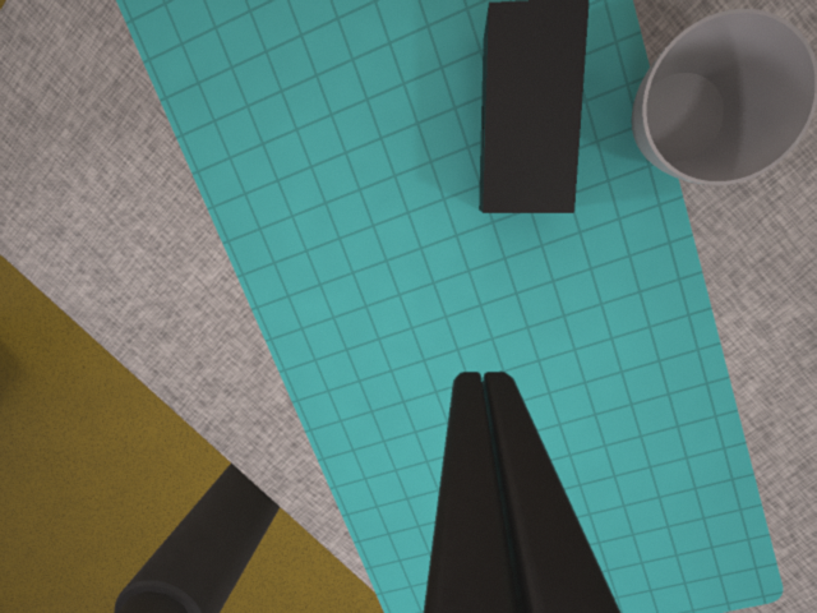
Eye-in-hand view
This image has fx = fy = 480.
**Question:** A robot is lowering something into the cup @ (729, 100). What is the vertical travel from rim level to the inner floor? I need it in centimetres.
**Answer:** 6.3

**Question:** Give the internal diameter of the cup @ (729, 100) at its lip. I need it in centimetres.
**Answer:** 8.6

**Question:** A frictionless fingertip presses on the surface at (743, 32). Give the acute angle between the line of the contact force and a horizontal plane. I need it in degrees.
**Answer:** 10

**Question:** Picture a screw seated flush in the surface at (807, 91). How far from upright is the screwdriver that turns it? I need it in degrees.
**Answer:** 85

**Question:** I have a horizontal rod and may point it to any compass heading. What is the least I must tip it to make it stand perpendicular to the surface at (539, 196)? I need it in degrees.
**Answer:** 90

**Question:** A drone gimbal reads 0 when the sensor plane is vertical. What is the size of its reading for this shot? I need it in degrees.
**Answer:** 76

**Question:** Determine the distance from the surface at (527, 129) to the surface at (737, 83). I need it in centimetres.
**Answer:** 14.7

